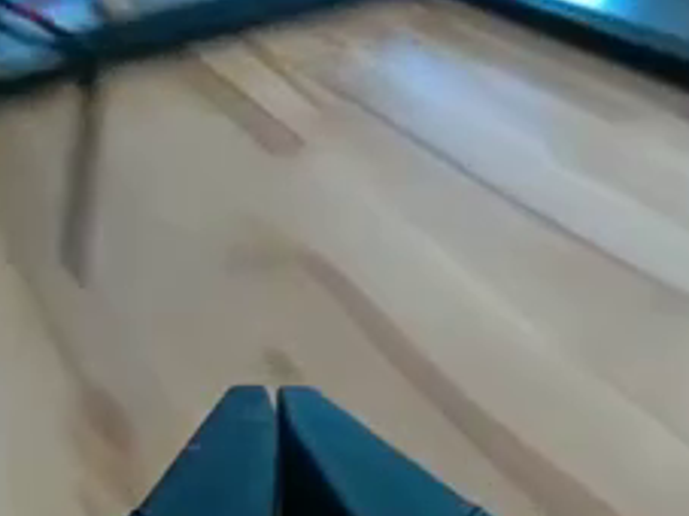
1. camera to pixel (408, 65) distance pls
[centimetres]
62.2
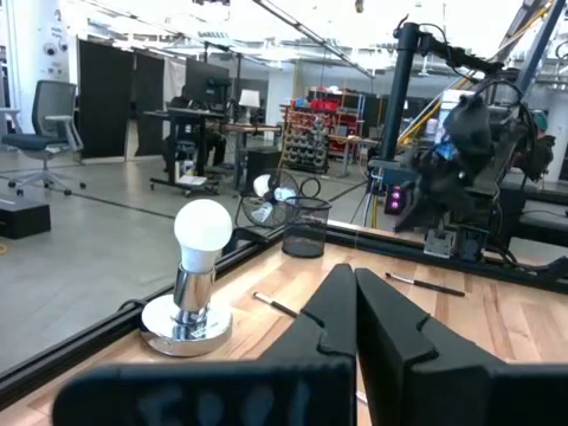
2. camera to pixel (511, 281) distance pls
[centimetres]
53.3
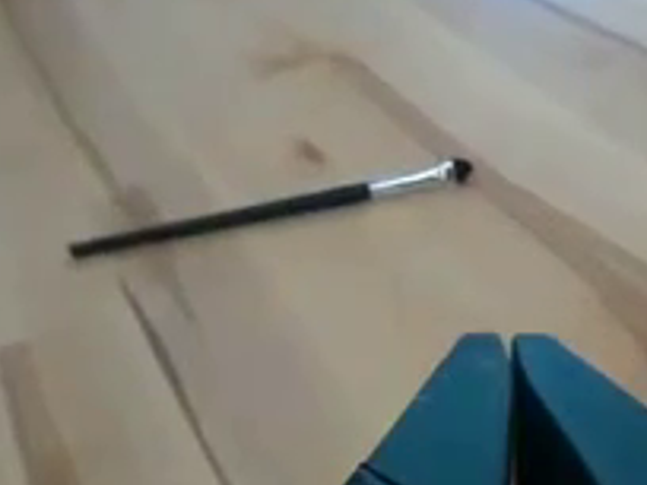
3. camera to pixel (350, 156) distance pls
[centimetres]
38.2
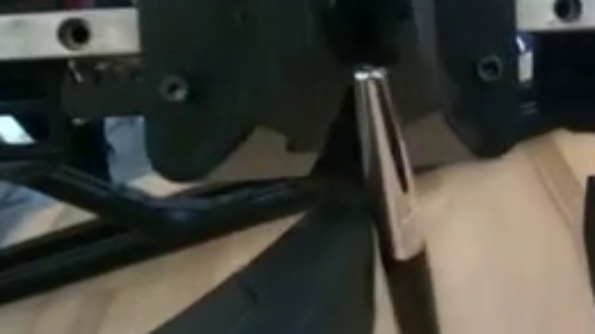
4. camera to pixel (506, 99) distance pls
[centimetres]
13.3
